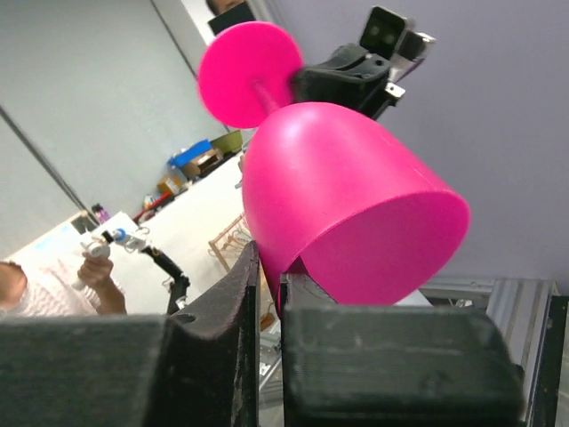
Point (470,295) lies at roughly 0.71 m from the camera.
Point (100,165) sits 2.58 m from the camera.
Point (83,105) has a depth from the camera of 2.53 m.
